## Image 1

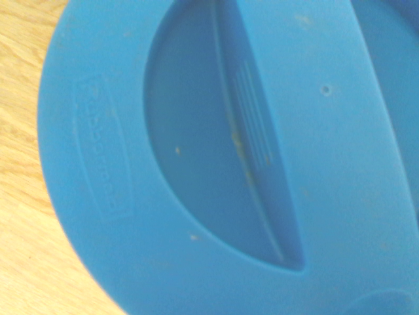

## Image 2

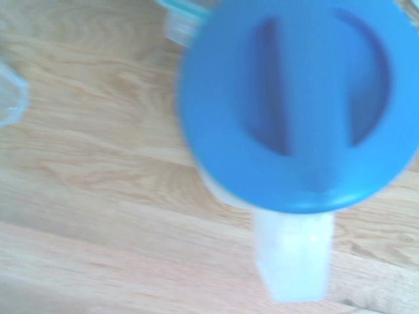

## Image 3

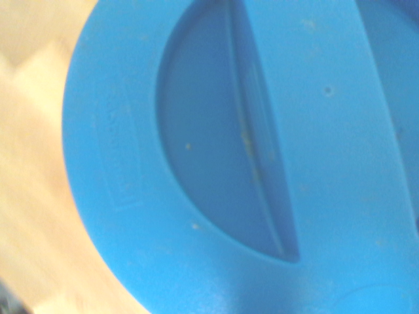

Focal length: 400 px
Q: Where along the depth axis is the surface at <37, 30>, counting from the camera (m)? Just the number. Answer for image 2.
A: 0.446
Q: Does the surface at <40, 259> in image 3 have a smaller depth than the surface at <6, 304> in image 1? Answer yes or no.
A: No
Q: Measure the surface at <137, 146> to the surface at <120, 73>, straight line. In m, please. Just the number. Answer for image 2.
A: 0.084
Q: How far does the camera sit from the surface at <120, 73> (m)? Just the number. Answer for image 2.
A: 0.442
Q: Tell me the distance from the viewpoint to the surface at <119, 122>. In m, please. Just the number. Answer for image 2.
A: 0.435
